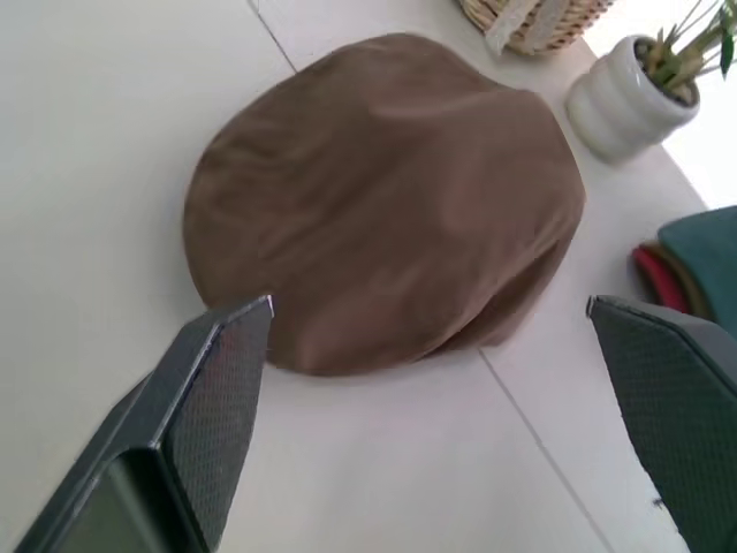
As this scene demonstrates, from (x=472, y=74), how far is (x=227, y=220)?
192 mm

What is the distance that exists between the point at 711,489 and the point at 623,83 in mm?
475

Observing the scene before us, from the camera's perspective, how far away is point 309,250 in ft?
0.759

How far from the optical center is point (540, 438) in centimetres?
31.9

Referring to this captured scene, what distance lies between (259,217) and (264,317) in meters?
0.156

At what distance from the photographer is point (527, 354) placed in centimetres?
34.3

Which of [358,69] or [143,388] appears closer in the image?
[143,388]

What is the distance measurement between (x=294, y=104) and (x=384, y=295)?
121mm

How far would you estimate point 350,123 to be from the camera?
9.46 inches

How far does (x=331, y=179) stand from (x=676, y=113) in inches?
15.52

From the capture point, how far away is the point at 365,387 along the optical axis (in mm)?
268

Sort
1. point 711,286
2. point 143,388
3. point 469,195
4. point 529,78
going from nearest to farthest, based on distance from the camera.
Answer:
1. point 143,388
2. point 469,195
3. point 711,286
4. point 529,78

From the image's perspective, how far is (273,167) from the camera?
24.7 cm

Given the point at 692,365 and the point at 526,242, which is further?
the point at 526,242

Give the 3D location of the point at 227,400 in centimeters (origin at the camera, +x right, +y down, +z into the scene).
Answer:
(-2.2, 2.0, 7.4)

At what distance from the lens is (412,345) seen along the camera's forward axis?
0.814ft

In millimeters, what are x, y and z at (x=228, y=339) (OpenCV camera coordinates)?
(-23, 11, 77)

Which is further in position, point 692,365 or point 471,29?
point 471,29

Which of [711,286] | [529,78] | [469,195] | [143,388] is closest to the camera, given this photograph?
[143,388]

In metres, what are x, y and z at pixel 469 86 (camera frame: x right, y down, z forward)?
(0.068, -0.122, 0.292)

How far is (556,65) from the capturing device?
546mm

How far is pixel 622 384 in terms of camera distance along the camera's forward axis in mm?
88

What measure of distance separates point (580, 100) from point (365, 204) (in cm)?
36.7
